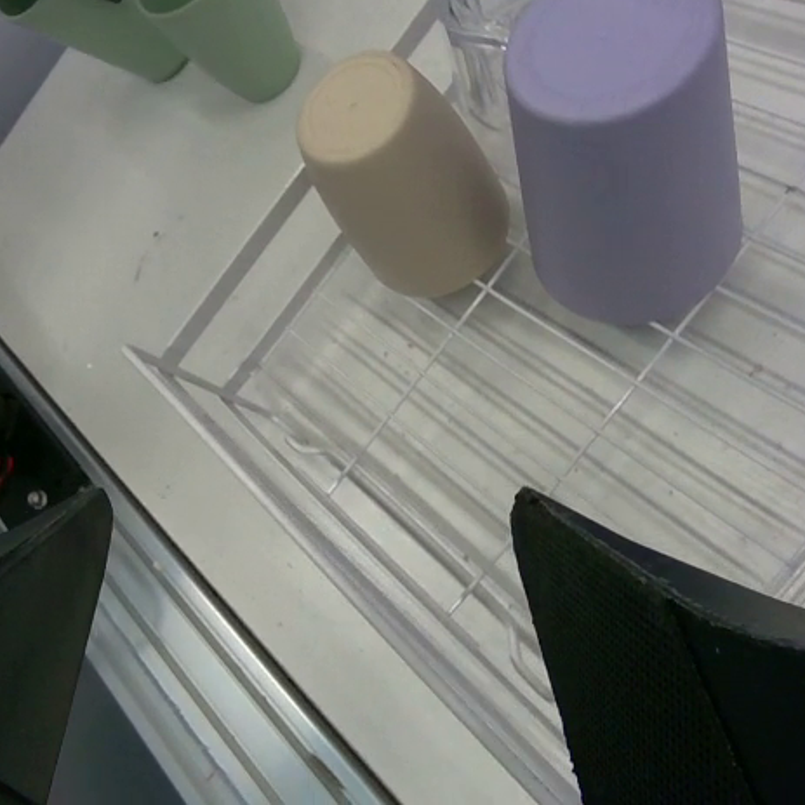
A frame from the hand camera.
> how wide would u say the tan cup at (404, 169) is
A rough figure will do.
Close to 7 centimetres.
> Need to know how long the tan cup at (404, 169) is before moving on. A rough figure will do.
Around 12 centimetres, longest side.
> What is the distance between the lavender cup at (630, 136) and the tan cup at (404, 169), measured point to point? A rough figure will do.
Best guess: 9 centimetres.
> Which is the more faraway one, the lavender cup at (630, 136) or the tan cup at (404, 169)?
The tan cup is further away.
